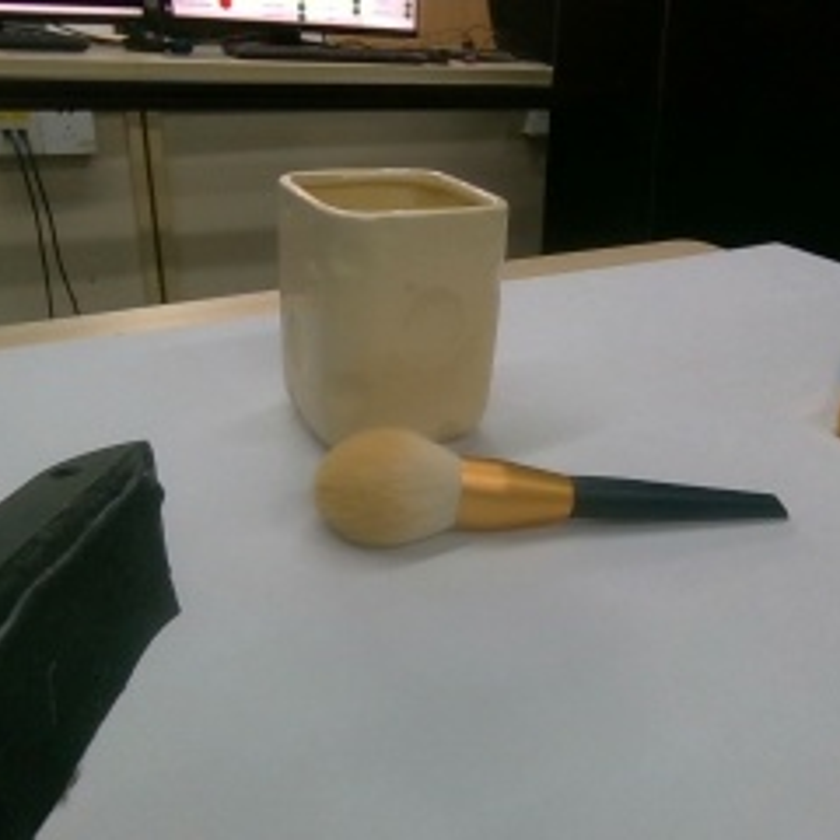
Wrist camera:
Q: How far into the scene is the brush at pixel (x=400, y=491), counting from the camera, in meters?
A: around 0.273 meters
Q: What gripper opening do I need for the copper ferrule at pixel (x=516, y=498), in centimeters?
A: around 2.4 centimeters
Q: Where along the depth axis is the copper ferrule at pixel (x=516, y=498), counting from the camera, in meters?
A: around 0.288 meters
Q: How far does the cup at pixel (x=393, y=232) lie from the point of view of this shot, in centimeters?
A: around 28.6 centimeters
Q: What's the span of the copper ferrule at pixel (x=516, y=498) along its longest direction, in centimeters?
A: around 4.3 centimeters
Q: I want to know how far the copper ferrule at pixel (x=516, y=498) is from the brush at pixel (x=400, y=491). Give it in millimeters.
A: around 45 millimeters
